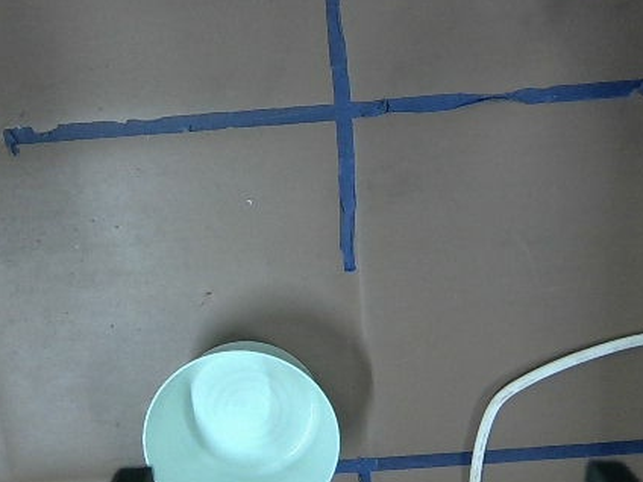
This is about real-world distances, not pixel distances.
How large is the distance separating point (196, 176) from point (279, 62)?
86mm

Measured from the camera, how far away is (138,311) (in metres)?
0.452

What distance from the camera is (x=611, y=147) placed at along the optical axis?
16.73 inches

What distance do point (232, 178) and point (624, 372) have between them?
0.928ft

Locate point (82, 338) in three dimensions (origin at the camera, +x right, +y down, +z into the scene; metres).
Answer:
(-0.155, 0.063, 0.457)

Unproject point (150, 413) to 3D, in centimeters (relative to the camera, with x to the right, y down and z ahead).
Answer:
(-10.3, 10.4, 42.8)

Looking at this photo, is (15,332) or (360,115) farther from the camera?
(15,332)

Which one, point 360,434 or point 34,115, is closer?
point 34,115

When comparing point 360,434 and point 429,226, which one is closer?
point 429,226

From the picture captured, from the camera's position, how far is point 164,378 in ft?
1.520

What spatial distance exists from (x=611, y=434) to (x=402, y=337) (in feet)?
0.516

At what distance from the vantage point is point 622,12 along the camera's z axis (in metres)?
0.406

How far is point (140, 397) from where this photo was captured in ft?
1.531

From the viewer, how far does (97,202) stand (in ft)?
1.424

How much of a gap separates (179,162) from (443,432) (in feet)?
0.812

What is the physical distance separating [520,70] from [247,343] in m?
0.237

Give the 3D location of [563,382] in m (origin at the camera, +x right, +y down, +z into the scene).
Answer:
(0.158, 0.093, 0.462)

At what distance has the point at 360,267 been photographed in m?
0.444

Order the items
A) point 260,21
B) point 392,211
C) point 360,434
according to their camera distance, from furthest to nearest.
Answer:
point 360,434
point 392,211
point 260,21

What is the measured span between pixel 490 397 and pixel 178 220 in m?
0.234

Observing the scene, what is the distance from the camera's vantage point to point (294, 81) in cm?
41.5

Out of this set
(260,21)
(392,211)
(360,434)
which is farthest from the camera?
(360,434)

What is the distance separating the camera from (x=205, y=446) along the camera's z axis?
0.469 meters
